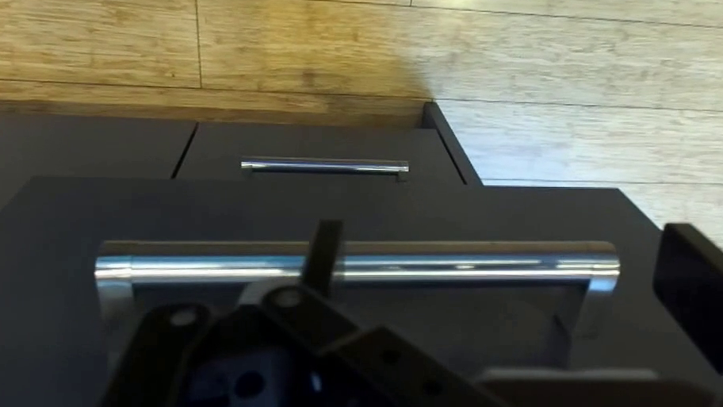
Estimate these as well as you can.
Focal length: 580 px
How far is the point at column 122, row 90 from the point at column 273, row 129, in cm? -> Approx. 24.6 centimetres
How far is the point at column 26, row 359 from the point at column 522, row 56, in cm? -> Approx. 74.2 centimetres
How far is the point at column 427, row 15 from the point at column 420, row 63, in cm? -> Approx. 6.9 centimetres
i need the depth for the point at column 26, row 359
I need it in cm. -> Approx. 29.3 centimetres
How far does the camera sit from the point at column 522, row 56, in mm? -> Approx. 845 millimetres
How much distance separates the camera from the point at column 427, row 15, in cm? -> Approx. 80.6 centimetres
